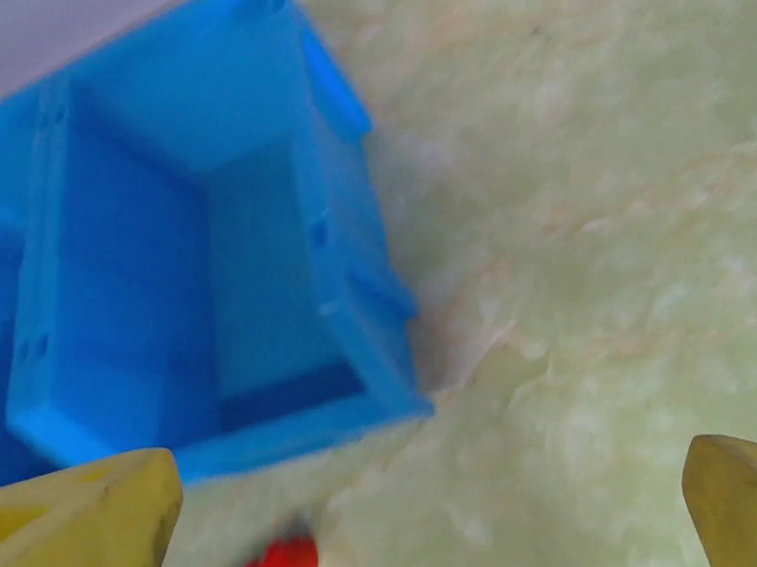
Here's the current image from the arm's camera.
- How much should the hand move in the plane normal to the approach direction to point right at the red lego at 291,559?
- left by 6.5 centimeters, then down by 16.0 centimeters
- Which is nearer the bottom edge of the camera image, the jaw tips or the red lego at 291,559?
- the red lego at 291,559
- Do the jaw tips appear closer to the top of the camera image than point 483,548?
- yes
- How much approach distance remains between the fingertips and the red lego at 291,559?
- 9.4 centimeters
